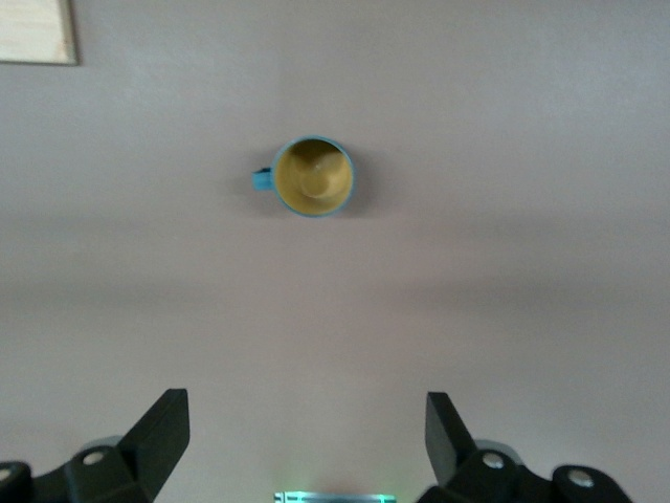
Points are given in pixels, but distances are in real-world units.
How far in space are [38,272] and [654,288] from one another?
0.82m

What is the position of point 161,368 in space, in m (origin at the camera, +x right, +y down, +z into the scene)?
(-0.252, 0.165, 0.578)

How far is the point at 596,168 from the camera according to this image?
1.613 ft

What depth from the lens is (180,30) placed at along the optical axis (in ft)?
1.48

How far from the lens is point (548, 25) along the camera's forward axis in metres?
0.45

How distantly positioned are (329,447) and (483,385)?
24.9 cm

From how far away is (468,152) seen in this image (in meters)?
0.49

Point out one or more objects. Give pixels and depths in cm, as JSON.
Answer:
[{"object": "cup", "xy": [311, 176], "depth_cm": 49.5}]

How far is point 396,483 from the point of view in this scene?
635 mm

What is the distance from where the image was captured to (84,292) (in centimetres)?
54.5

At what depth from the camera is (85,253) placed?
529 mm

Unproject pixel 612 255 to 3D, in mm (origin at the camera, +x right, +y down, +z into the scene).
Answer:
(359, 3, 523)

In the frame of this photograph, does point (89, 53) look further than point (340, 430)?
No

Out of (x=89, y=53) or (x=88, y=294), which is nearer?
(x=89, y=53)

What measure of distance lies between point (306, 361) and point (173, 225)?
256 mm

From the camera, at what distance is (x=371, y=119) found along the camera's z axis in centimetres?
47.8

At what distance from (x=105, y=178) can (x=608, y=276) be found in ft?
2.17

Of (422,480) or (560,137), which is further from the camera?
(422,480)
